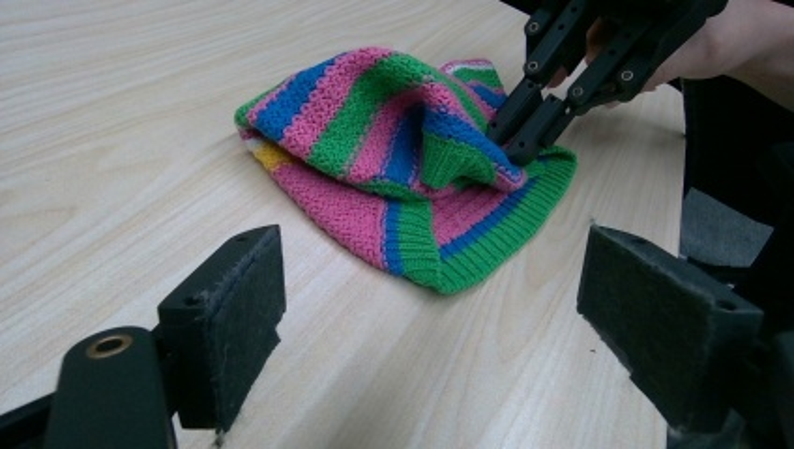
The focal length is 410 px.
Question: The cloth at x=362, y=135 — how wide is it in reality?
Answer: about 12.2 centimeters

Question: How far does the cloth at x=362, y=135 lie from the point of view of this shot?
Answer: about 18.3 centimeters

